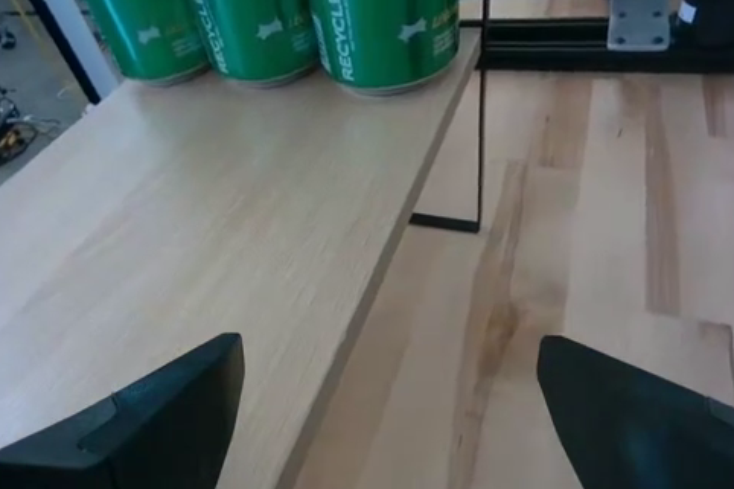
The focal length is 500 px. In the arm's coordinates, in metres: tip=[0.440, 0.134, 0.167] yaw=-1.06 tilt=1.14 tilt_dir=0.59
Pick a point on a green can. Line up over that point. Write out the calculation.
Green can: pixel (145, 19)
Spot straight below the gripper: below the picture
Error right in the picture ≈ -0.103 m
Error up in the picture ≈ 0.190 m
Picture right, in the arm's axes = (cos(yaw), sin(yaw)) = (cos(-1.06), sin(-1.06)) = (0.489, -0.872)
Picture up, in the arm's axes = (-sin(yaw), cos(yaw)) = (0.872, 0.489)
Move = error right · picture right + error up · picture up = -0.103 · (0.489, -0.872) + 0.190 · (0.872, 0.489) = (0.115, 0.183) m
New position = tip + move = (0.440, 0.134) + (0.115, 0.183) = (0.555, 0.317) m
Length of the move = √(0.115² + 0.183²) = 0.216 m
Lined up already (within 0.02 m)? 0.216 ≥ 0.02, so no
